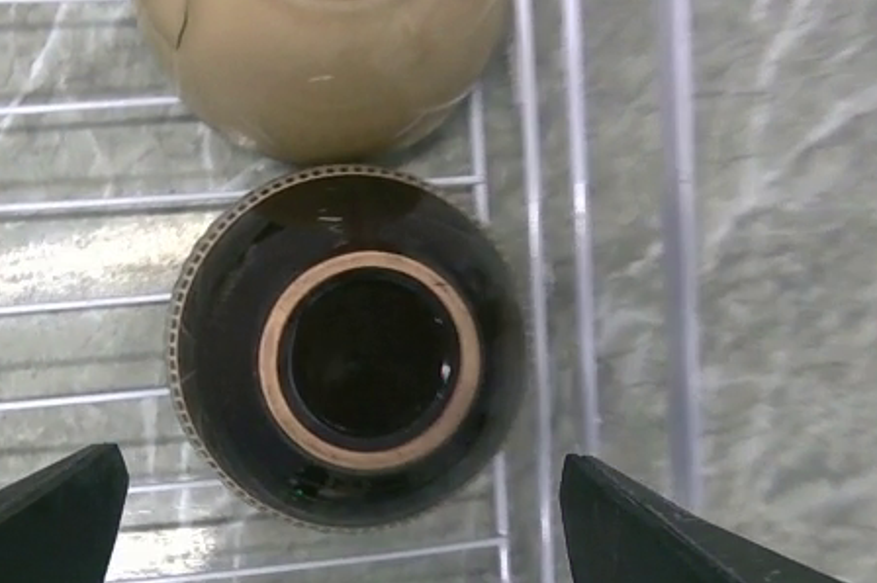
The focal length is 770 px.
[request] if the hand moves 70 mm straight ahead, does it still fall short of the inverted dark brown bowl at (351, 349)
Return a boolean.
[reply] false
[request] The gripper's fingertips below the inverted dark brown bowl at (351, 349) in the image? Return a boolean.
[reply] true
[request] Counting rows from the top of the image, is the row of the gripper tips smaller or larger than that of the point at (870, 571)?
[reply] smaller
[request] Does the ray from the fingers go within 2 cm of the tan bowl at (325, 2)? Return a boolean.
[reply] false
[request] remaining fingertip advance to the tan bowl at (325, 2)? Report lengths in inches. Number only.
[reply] 3.9
